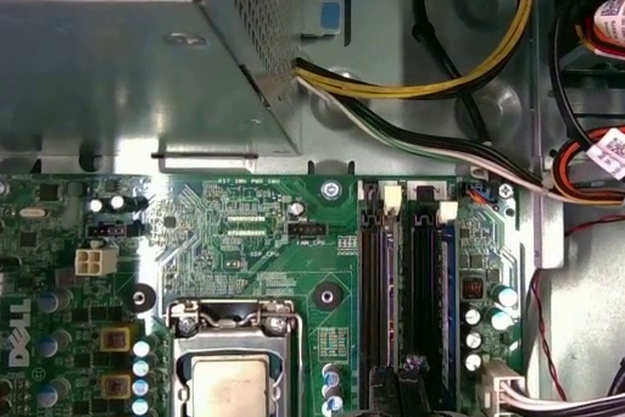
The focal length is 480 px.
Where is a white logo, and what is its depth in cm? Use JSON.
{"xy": [20, 337], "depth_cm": 19.0}
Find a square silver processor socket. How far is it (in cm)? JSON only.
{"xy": [228, 385], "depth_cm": 18.8}
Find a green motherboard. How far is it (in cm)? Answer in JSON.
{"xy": [117, 279], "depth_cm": 19.3}
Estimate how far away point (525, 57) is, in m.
0.217
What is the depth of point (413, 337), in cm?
18.2
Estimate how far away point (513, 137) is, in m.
0.215
